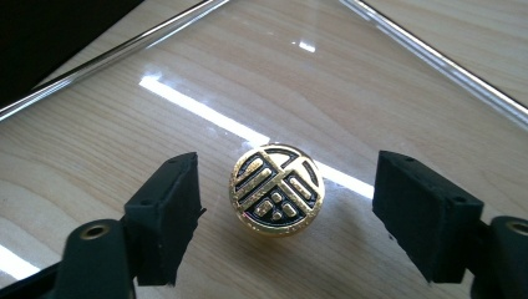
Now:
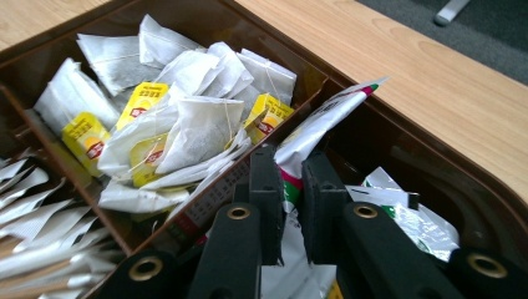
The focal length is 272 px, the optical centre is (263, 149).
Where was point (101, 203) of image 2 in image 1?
out of view
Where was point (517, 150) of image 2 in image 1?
out of view
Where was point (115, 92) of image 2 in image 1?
out of view
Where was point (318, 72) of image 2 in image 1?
out of view
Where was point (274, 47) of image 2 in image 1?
out of view
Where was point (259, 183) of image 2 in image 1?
on the gripper
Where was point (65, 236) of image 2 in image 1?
out of view
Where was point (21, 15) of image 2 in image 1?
out of view
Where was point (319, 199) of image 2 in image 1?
on the gripper
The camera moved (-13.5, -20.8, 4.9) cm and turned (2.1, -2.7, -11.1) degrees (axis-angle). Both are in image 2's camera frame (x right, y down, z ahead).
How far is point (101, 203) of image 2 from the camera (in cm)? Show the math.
In image 1: out of view, so can't triangulate
Depth ≈ 11.4 cm
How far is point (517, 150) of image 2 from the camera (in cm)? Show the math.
In image 1: out of view, so can't triangulate
Depth ≈ 19.8 cm
